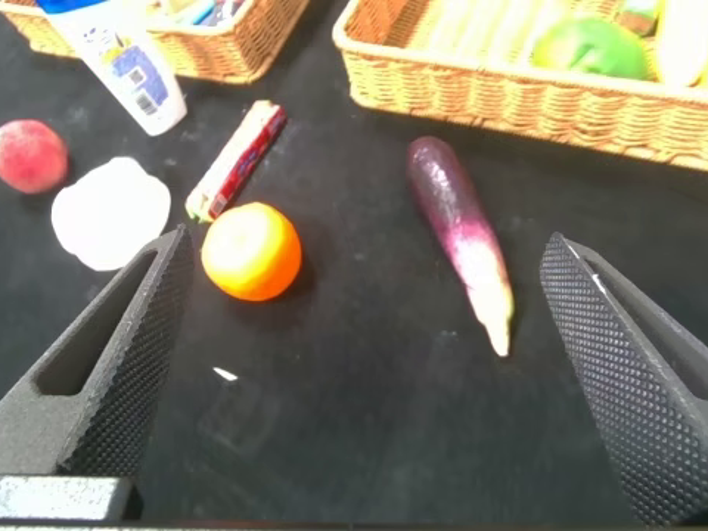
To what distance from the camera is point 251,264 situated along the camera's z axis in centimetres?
34.0

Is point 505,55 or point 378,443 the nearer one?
point 378,443

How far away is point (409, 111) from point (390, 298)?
175 mm

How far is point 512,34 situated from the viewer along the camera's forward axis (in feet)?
1.434

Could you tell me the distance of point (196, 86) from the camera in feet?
1.702

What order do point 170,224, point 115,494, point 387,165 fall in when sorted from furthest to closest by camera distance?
point 170,224 → point 387,165 → point 115,494

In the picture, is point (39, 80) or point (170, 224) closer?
point (170, 224)

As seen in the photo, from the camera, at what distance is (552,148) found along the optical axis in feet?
1.241

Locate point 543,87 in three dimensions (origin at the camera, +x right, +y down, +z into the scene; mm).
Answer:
(131, -123, 338)

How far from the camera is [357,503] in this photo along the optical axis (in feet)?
0.982

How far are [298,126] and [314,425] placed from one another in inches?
10.85

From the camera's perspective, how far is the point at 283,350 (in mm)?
357

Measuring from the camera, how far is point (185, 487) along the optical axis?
328 mm

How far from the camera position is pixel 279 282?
0.356 m

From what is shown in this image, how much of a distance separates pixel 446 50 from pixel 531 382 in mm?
308

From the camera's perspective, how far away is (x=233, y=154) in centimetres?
43.2

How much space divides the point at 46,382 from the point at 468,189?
0.305m

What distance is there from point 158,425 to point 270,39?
0.388 meters

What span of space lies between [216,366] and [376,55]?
27.3 cm

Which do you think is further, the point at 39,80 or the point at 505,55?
the point at 39,80

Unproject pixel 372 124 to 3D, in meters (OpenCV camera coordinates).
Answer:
(0.016, -0.126, 0.433)

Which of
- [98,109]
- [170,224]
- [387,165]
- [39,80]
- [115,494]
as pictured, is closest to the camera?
[115,494]

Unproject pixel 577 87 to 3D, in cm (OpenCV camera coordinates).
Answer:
(14.8, -11.8, 32.5)
